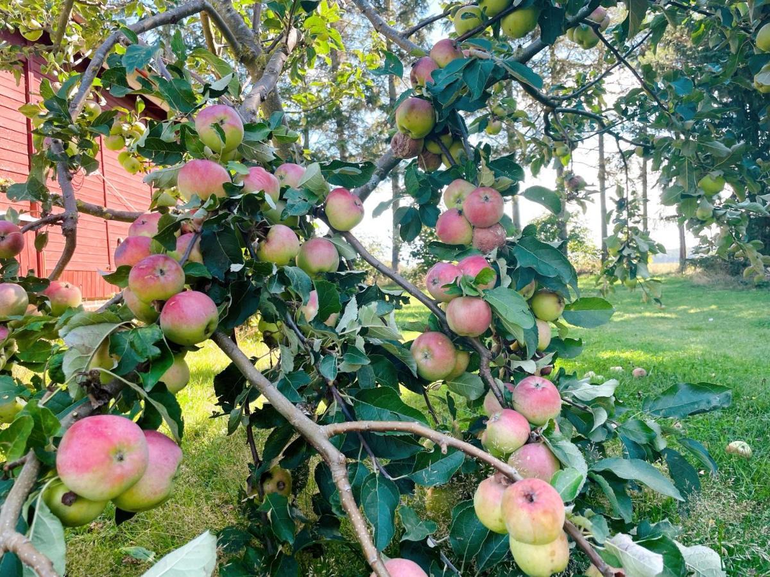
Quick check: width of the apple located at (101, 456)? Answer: approximately 72 millimeters
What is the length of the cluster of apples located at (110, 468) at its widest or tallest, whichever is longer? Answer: approximately 111 millimeters
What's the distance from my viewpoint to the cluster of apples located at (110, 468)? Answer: approximately 480 millimeters
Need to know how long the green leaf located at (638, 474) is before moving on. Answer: approximately 97 millimeters
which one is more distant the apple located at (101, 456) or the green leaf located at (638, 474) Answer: the green leaf
